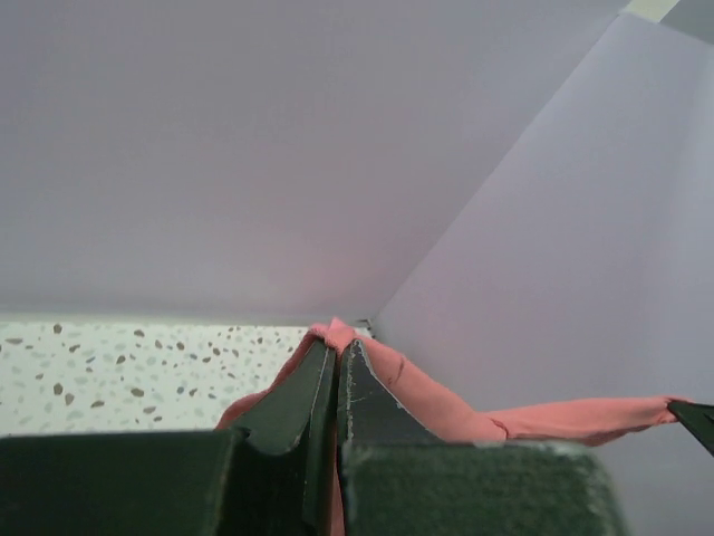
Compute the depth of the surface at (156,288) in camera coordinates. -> Approximately 826 mm
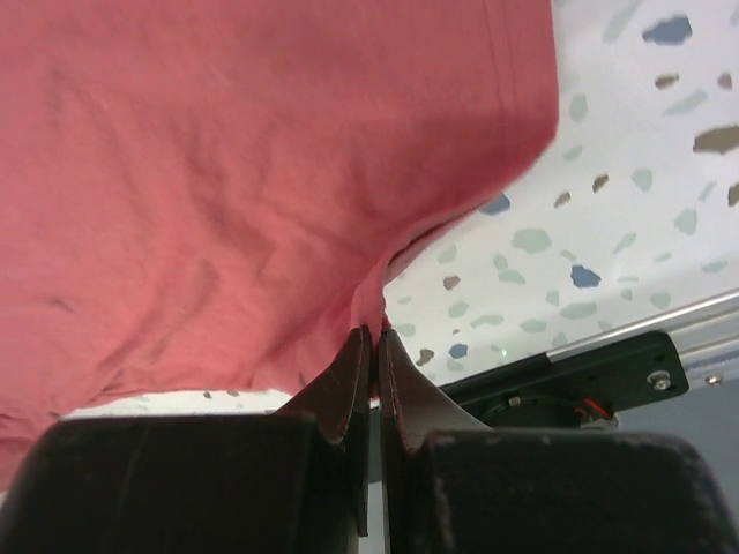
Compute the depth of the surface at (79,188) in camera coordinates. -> Approximately 203 mm
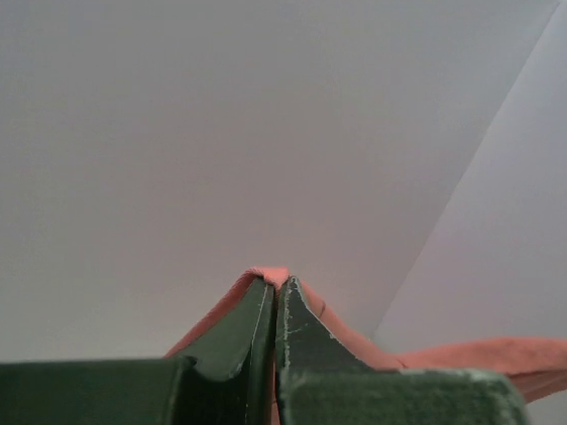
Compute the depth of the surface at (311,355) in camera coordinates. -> Approximately 76 mm
